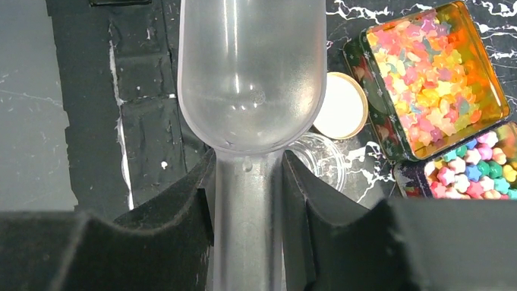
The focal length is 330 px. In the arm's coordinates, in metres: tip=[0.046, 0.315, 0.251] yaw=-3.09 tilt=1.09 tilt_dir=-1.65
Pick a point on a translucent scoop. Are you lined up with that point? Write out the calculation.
Translucent scoop: at (253, 9)
Spot straight below the gripper: (250, 154)
Offset right in the image ≈ -0.001 m
Offset up in the image ≈ 0.066 m
Image right, in the arm's axes = (cos(yaw), sin(yaw)) = (cos(-3.09), sin(-3.09)) = (-0.999, -0.052)
Image up, in the arm's axes = (-sin(yaw), cos(yaw)) = (0.052, -0.999)
Move = offset right * image right + offset up * image up = -0.001 * (-0.999, -0.052) + 0.066 * (0.052, -0.999) = (0.004, -0.066) m
Goal = tip + move = (0.046, 0.315) + (0.004, -0.066) = (0.050, 0.249) m
Length of the move = sqrt(0.004^2 + (-0.066)^2) = 0.066 m
Lined up (within 0.02 m)? 0.066 >= 0.02, so no
